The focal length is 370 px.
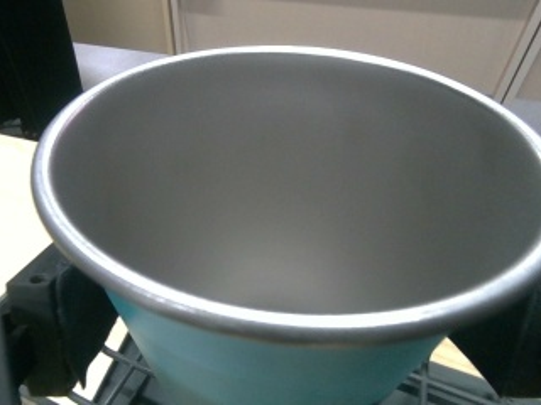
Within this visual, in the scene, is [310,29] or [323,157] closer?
[323,157]

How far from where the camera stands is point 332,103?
9.9 centimetres

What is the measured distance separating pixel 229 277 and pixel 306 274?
0.03m

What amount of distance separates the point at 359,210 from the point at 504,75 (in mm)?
1392

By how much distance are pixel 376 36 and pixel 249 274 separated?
1.31 metres

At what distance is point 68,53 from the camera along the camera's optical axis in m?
1.04

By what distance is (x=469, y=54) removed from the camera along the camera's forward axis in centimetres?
122.5

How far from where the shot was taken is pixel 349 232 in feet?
0.37

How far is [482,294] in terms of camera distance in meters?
0.04

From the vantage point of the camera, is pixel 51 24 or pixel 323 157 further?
pixel 51 24

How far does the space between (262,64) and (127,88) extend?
0.120 ft

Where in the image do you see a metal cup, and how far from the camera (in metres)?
(301, 194), 0.115 metres

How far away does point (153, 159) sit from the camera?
0.09 metres

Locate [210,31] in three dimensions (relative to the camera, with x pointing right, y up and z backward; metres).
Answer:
(-0.228, 0.647, -1.366)

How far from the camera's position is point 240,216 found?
11.9 cm

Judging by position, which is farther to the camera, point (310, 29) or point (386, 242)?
point (310, 29)

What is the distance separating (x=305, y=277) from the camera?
12.9cm

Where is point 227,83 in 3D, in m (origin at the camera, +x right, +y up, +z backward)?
(-0.012, 0.032, -0.097)
